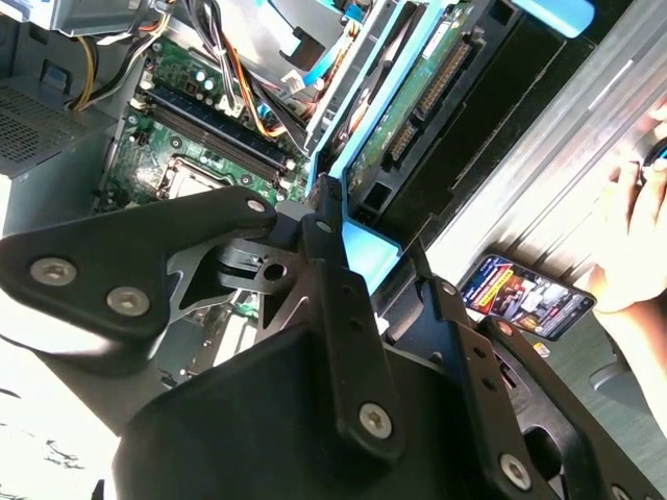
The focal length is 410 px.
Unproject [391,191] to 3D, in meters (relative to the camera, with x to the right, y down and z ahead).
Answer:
(0.019, -0.018, 0.133)

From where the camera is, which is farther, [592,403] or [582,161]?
[592,403]

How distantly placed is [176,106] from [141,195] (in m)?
0.12

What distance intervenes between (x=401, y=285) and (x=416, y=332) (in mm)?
22

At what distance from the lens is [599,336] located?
5.239 feet

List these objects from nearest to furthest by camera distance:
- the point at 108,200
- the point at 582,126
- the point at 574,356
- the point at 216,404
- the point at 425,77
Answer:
the point at 216,404, the point at 425,77, the point at 582,126, the point at 108,200, the point at 574,356

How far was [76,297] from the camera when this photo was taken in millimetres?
63

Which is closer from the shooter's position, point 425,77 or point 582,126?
point 425,77

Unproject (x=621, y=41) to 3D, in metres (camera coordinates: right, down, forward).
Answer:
(0.255, -0.182, 0.360)

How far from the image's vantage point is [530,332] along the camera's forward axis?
51.7 centimetres

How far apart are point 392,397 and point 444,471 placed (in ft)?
0.05

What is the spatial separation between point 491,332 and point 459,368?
0.03m

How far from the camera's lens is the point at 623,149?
1.330 feet

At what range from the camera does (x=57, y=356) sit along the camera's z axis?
0.06 meters

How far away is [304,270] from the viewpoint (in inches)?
3.86

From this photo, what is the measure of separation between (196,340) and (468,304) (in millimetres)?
314

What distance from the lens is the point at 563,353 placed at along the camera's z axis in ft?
5.47

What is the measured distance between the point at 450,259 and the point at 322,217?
382mm

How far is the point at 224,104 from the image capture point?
355 mm

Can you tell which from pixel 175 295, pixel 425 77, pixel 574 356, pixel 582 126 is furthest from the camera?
pixel 574 356

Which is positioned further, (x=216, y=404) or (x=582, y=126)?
(x=582, y=126)

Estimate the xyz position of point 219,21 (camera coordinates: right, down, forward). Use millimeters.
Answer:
(-81, -162, 294)

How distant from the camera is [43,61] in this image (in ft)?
1.23
